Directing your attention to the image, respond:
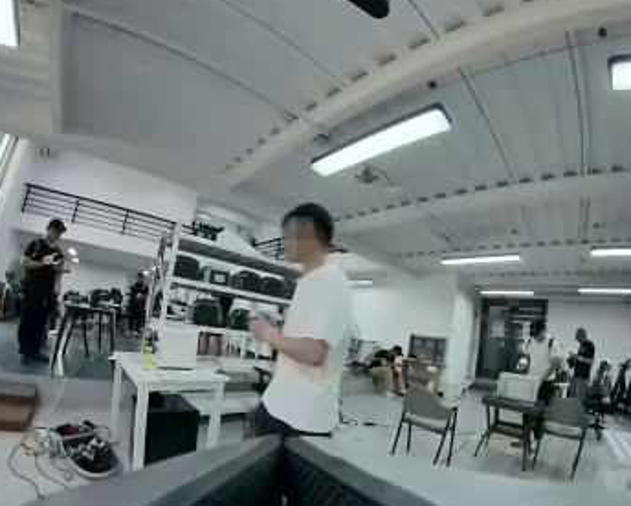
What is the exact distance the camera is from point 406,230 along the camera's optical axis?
14.393ft

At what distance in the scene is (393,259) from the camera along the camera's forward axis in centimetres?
529.2

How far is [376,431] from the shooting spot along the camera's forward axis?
9.534ft

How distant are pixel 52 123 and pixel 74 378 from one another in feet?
8.437

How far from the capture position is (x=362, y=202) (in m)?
3.806

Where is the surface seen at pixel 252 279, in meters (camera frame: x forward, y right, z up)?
(2.906, -0.678, -0.277)

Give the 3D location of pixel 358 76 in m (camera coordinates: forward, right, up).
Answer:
(1.865, 0.319, 1.259)

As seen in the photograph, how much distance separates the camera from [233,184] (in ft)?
10.202

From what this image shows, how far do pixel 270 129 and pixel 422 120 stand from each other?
1370 mm

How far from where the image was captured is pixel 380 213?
3.975 metres

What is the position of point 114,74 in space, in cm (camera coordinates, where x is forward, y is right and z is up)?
(171.7, -149.8, 148.5)

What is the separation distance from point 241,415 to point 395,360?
11.853ft

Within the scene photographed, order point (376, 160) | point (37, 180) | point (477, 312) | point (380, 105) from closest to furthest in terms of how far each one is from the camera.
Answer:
point (380, 105)
point (376, 160)
point (37, 180)
point (477, 312)

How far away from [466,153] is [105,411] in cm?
417.3

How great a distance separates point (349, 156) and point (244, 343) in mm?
4961

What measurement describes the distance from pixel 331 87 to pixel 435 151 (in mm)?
1167

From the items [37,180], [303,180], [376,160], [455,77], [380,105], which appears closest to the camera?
[455,77]

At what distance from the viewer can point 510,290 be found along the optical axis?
526.4 centimetres

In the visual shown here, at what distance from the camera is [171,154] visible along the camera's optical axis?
9.425ft

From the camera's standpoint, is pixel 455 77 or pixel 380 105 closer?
pixel 455 77

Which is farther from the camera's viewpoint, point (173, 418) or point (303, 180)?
point (303, 180)

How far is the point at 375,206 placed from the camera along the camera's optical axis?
3.840m
